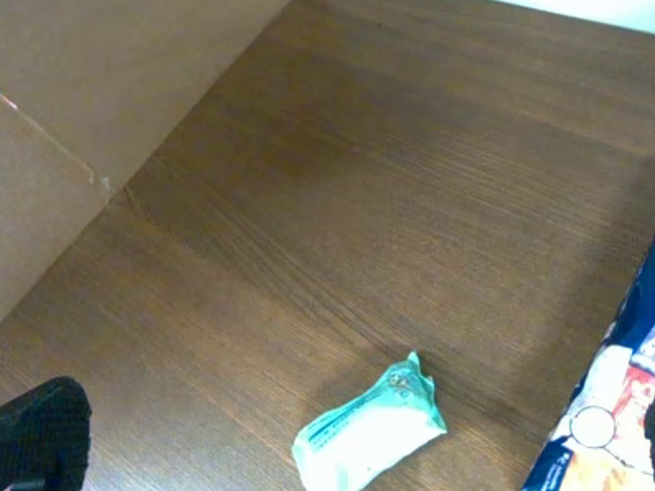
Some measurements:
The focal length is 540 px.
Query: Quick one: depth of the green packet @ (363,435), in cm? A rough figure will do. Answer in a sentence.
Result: Along the camera's viewing axis, the green packet @ (363,435) is 37 cm out.
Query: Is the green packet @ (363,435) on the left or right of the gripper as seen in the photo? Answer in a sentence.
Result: To bring the tool in line with the green packet @ (363,435), nudge it left.
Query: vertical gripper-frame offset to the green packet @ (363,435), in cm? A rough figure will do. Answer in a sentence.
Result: The vertical component of the green packet @ (363,435)'s offset from the gripper axis, in the wrist image, is 23 cm down.
